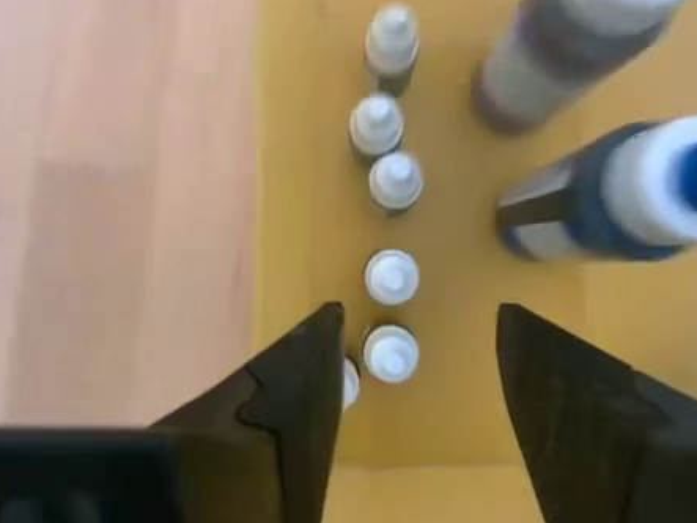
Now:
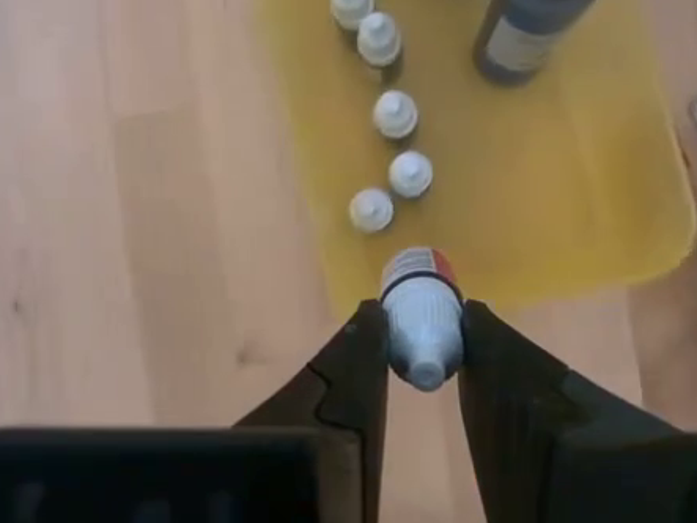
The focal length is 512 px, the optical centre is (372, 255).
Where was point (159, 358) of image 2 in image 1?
hidden
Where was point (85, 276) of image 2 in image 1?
out of view
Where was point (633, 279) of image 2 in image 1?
hidden
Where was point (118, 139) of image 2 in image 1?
[47, 179]
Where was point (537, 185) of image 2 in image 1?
hidden
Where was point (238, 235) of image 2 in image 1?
[165, 340]
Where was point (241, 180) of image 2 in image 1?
[188, 273]
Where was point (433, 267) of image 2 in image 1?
moved
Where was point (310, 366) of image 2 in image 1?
on the gripper
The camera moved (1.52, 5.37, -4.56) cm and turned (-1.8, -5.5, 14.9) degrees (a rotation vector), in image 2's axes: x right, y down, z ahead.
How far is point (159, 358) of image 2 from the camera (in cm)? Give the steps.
Match in image 1: hidden, so can't triangulate
Depth by eye ≈ 25.3 cm
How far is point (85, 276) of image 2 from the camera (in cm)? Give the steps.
Match in image 1: out of view, so can't triangulate
Depth by eye ≈ 25.6 cm
